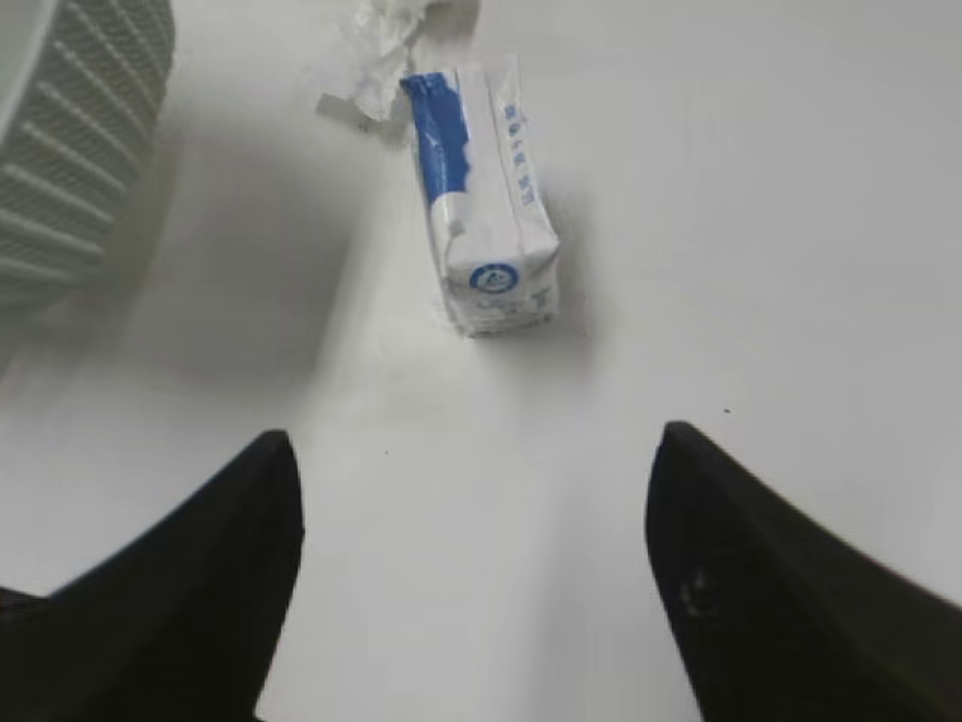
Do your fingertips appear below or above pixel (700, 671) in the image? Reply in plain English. The fingertips appear above pixel (700, 671) in the image.
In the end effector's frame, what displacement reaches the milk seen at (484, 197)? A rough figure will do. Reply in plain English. 4 millimeters to the right, 22 millimeters up and 105 millimeters forward in the gripper frame.
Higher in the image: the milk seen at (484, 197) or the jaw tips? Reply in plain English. In the image, the milk seen at (484, 197) appears higher than the jaw tips.
